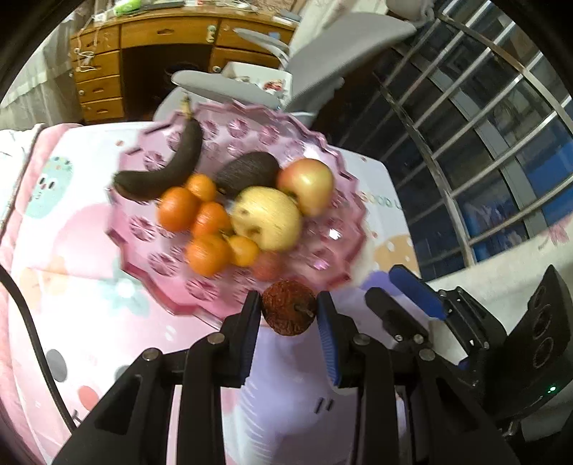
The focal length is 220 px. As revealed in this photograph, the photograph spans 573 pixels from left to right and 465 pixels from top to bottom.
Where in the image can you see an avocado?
(247, 171)

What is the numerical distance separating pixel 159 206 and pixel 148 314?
0.111 meters

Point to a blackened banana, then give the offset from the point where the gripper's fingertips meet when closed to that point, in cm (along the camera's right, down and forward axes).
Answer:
[168,167], offset (-12.5, -11.5, 7.2)

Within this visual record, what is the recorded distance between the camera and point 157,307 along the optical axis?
0.194 metres

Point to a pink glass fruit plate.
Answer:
[315, 142]

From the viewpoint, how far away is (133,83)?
31.02 inches

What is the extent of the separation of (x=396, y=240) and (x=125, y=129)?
49.9cm

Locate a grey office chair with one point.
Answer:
(322, 53)

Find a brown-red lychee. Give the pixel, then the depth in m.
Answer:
(286, 311), 0.111 m

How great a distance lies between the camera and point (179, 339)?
0.625 ft

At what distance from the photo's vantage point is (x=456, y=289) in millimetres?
148

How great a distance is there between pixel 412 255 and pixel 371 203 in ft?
0.398

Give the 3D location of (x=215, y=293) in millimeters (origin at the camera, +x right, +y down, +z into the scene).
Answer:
(-60, 43, 179)

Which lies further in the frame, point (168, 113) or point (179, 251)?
point (168, 113)

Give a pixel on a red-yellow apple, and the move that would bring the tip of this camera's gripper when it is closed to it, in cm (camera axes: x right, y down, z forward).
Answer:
(307, 182), offset (2.3, -9.6, 8.8)

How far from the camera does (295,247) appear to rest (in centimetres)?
25.0

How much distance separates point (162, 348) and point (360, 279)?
0.857 feet

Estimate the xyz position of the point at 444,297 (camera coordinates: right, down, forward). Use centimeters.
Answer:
(12.6, 4.3, 13.7)

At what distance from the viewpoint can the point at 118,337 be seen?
0.542 ft

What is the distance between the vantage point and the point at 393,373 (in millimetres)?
64

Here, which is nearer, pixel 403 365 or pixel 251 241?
pixel 403 365

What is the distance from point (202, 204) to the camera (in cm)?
20.9

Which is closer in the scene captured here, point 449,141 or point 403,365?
point 403,365
